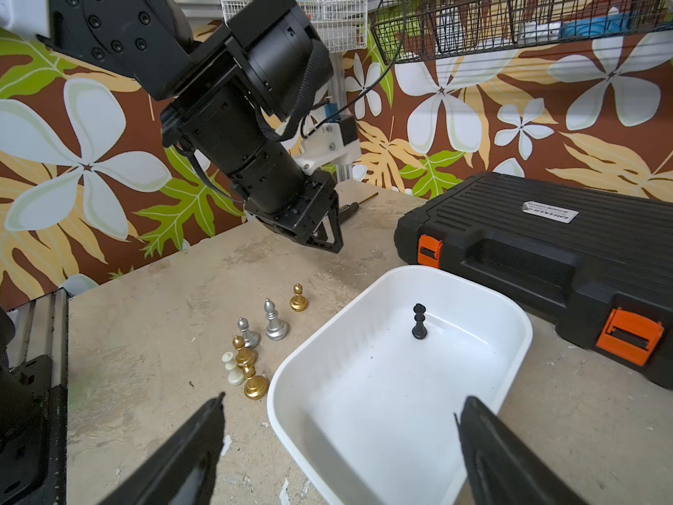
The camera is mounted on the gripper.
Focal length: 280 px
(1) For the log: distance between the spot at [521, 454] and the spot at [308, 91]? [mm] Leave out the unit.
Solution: 231
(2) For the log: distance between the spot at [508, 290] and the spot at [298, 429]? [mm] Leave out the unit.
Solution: 281
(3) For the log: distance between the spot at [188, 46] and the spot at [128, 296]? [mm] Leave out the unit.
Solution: 449
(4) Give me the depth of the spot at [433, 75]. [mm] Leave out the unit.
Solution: 598
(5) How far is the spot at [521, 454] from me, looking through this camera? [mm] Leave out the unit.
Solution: 69
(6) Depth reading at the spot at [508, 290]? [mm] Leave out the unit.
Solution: 343
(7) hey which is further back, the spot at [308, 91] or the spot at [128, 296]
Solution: spot at [128, 296]
